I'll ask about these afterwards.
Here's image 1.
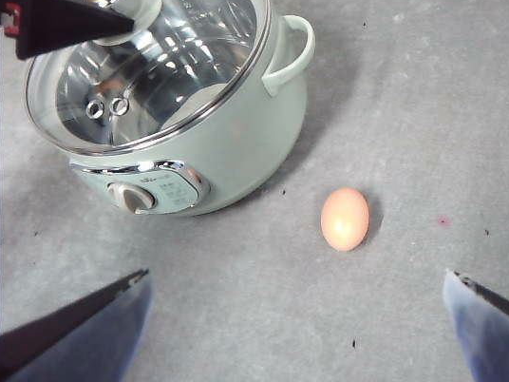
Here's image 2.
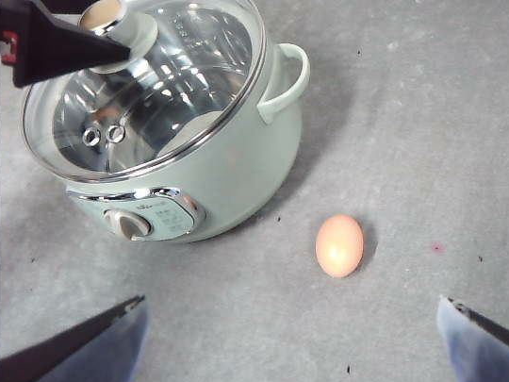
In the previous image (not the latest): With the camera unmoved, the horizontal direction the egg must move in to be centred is left.
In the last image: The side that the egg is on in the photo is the right.
